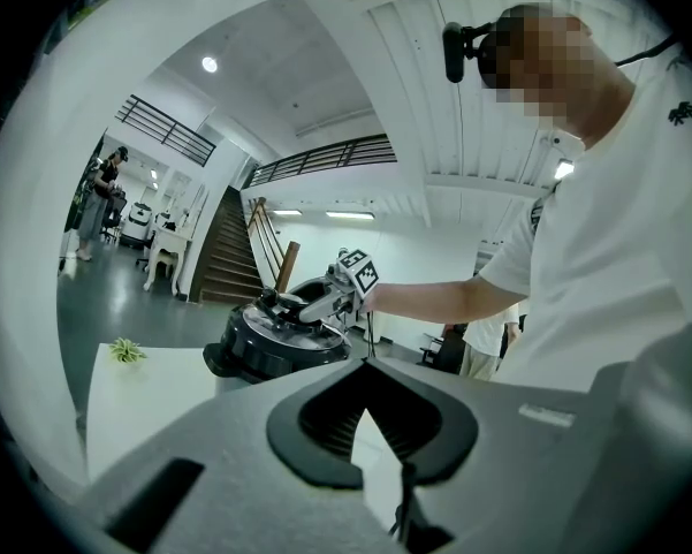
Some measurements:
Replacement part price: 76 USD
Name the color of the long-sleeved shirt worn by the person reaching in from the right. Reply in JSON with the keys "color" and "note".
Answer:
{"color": "white", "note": "The shirt has short sleeves, not long ones."}
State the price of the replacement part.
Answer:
76 USD
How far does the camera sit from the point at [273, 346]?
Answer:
23 cm
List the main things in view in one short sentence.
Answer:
There are several people, a round black appliance, a gripper with black-and-white markers, a small green plant, a staircase and some railings.
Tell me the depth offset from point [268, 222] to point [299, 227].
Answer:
109 cm
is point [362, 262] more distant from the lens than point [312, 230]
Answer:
nope
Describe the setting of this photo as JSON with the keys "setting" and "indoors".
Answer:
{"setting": "a large room with white walls, a staircase and an upper level with railings", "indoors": true}
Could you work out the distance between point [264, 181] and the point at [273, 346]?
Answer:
587 cm
